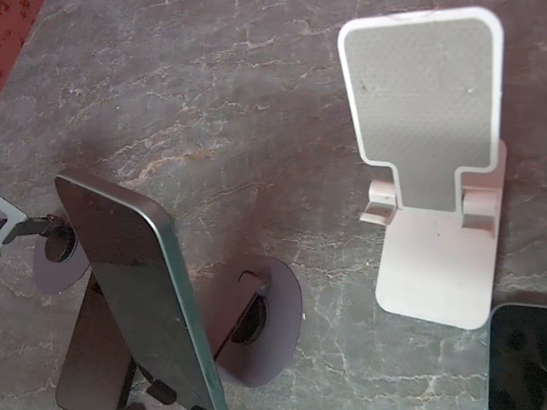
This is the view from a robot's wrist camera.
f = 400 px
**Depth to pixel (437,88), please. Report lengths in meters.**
Around 0.155 m.

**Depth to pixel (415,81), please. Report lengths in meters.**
Around 0.158 m.

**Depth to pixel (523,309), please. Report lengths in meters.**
Around 0.192 m.

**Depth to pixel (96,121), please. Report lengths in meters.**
Around 0.452 m.

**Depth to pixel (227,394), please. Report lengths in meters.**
Around 0.279 m.

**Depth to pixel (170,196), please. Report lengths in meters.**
Around 0.362 m.

